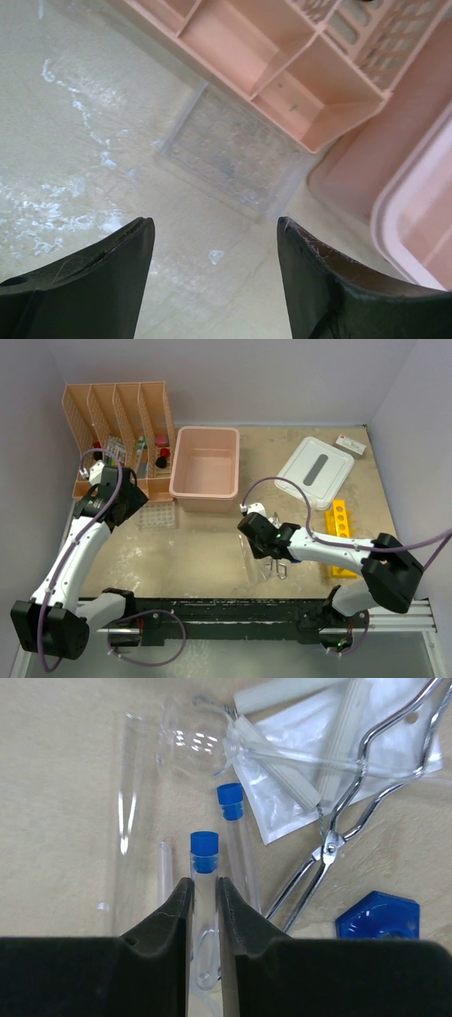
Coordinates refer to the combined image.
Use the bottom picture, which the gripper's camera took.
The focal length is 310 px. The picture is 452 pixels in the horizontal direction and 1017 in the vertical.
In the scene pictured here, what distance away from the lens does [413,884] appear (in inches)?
7.61

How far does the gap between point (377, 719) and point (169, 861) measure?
0.127m

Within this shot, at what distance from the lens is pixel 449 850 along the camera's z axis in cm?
18.7

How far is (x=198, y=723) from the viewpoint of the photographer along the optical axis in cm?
14.9

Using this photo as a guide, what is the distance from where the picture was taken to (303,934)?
0.651 ft

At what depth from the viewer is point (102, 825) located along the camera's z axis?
0.161 m

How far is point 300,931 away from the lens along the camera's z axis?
19.8cm

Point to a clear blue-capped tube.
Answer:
[204,851]

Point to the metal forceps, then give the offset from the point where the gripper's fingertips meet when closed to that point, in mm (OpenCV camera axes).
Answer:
(356, 798), offset (78, -43, 16)

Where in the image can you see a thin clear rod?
(166, 868)

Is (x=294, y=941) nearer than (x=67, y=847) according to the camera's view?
Yes

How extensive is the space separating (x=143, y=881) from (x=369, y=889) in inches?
5.37

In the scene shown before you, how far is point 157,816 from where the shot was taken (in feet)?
0.532

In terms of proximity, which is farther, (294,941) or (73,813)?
(73,813)

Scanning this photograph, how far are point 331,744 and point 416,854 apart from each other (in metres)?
0.088

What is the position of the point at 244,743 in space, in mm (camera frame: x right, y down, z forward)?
(9, -51, 150)

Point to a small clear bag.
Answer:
[321,763]

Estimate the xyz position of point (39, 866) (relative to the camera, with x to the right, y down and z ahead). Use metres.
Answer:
(-0.105, 0.011, 0.165)

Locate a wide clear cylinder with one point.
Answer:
(133, 819)

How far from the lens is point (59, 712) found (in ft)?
0.460

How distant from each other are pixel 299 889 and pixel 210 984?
0.294 ft
